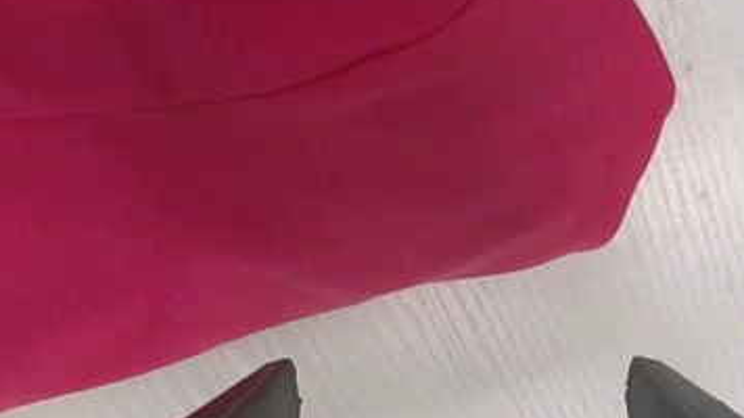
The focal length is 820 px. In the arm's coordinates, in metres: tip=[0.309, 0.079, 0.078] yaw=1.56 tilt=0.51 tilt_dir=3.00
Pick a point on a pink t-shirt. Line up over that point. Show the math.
Pink t-shirt: pixel (184, 61)
Where the gripper would land: (449, 284)
Offset right in the image ≈ -0.056 m
Offset up in the image ≈ 0.051 m
Image right, in the arm's axes = (cos(yaw), sin(yaw)) = (cos(1.56), sin(1.56)) = (0.011, 1.000)
Image up, in the arm's axes = (-sin(yaw), cos(yaw)) = (-1.000, 0.011)
Move = offset right × image right + offset up × image up = -0.056 × (0.011, 1.000) + 0.051 × (-1.000, 0.011) = (-0.052, -0.055) m
New position = tip + move = (0.309, 0.079) + (-0.052, -0.055) = (0.257, 0.024) m
Length of the move = √((-0.052)² + (-0.055)²) = 0.076 m
Lined up before the move (within 0.02 m)? 0.076 ≥ 0.02, so no
